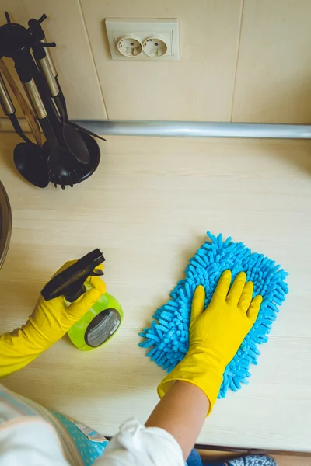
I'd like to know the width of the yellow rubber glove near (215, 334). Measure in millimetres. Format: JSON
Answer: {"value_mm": 91}
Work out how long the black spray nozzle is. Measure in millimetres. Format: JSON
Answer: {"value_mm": 115}
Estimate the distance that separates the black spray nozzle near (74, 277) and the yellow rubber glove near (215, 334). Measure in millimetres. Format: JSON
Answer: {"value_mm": 254}
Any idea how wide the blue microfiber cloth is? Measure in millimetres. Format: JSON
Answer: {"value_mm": 183}
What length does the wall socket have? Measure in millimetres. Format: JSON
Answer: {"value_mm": 130}
